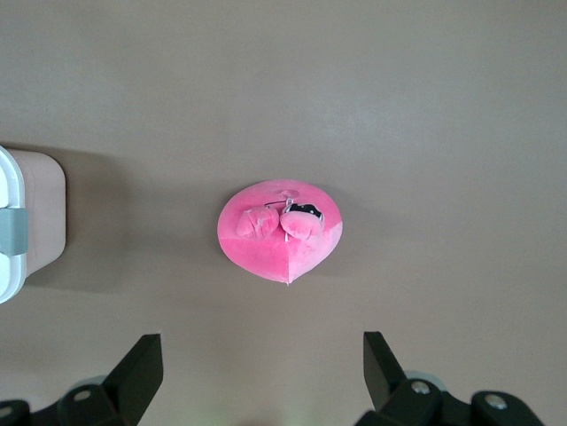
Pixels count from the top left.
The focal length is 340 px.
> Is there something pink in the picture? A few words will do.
Yes, a plush item.
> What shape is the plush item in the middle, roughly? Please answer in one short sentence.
It is a rounded oval that comes to a small point at the bottom.
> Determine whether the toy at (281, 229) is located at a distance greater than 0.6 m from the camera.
No.
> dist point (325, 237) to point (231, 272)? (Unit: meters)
0.232 m.
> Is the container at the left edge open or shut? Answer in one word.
Shut
